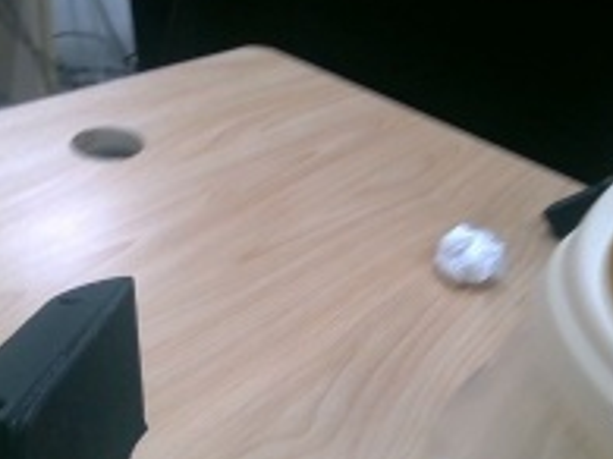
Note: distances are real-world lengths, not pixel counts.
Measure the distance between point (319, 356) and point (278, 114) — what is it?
27.8cm

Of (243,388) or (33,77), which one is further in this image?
(33,77)

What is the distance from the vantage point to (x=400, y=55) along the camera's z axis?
1.252 m

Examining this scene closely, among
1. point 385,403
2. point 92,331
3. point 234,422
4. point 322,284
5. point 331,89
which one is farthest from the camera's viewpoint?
point 331,89

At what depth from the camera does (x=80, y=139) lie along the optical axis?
0.483 meters

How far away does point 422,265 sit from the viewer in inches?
16.71

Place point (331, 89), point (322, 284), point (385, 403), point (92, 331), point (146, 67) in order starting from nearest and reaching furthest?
point (92, 331) < point (385, 403) < point (322, 284) < point (331, 89) < point (146, 67)

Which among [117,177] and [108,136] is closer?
[117,177]

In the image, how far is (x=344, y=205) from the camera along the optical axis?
46.8cm

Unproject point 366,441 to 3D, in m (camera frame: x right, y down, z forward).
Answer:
(0.027, 0.096, 0.301)

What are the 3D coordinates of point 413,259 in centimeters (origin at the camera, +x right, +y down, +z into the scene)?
(6.7, 1.9, 42.7)

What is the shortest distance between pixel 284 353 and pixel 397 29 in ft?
3.337

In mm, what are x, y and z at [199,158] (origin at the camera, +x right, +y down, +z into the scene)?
(-75, -49, 488)

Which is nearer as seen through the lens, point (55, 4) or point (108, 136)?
point (108, 136)

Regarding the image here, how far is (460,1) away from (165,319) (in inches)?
36.49

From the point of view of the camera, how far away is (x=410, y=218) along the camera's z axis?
0.467 metres

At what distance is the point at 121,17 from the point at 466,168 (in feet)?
4.910

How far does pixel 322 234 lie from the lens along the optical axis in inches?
17.11

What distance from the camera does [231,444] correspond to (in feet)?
0.946

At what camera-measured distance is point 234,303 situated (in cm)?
36.5

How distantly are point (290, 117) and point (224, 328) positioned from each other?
26.3 centimetres

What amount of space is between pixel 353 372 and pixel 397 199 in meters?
0.180

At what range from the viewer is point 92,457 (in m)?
0.081
